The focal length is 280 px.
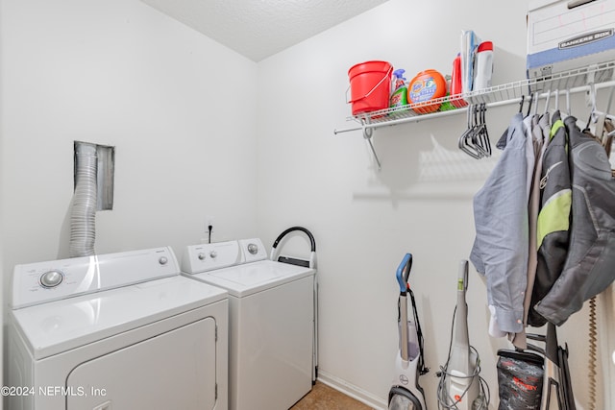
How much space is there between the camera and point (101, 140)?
1700mm

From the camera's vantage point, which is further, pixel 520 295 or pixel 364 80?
pixel 364 80

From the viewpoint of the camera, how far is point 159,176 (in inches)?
77.9

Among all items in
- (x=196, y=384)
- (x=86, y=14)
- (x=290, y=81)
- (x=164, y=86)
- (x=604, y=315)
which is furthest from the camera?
(x=290, y=81)

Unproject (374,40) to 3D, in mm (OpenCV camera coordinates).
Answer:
(464, -1142, 1924)

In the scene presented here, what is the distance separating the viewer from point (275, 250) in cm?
236

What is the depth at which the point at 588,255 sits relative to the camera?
0.79 metres

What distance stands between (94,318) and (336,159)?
1.67m

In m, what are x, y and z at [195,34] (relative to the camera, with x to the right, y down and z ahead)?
(-0.88, -1.34, 2.17)

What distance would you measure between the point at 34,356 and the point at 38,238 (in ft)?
2.81

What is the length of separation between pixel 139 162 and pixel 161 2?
111cm

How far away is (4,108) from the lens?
4.50 feet

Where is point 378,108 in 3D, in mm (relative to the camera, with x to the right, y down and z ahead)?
(405, -551, 1588)

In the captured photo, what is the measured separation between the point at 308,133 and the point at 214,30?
3.56 ft

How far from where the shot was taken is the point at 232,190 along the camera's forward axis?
8.05 ft

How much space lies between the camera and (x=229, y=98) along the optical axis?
95.3 inches

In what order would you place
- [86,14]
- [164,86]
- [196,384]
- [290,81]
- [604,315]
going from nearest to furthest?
1. [604,315]
2. [196,384]
3. [86,14]
4. [164,86]
5. [290,81]

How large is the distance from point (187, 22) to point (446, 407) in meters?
2.91

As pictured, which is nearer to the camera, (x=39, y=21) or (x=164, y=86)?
(x=39, y=21)

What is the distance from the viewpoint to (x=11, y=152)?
140cm

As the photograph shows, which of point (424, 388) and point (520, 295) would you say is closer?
point (520, 295)

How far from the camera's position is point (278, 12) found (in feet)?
6.44

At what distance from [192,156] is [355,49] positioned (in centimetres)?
146
